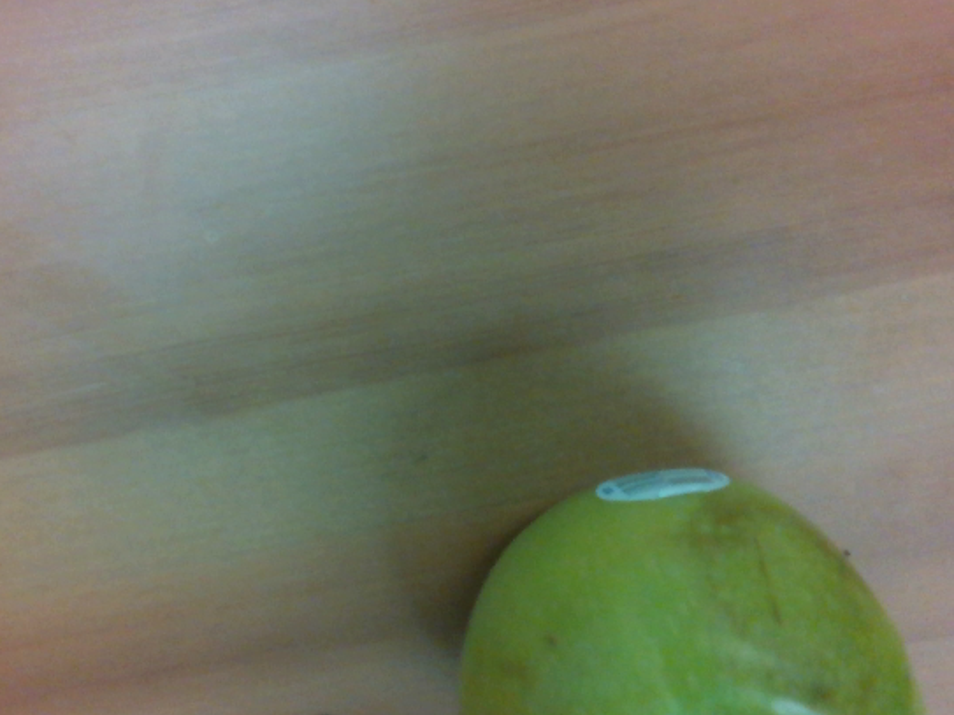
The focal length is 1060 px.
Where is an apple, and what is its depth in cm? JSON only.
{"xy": [691, 638], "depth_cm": 13.6}
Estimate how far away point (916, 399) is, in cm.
18.4
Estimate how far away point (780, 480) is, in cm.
18.6
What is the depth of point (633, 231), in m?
0.176
